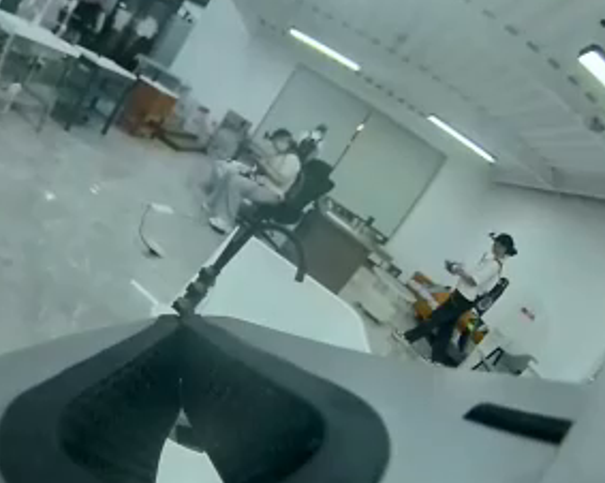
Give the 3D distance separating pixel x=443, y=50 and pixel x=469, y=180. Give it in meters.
3.024
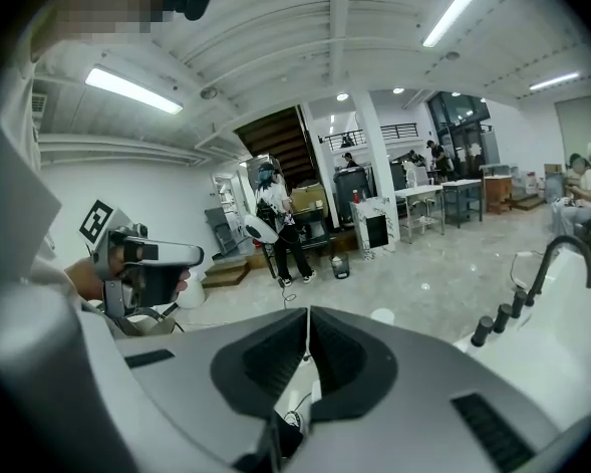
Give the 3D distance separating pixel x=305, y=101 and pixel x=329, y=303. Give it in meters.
3.051
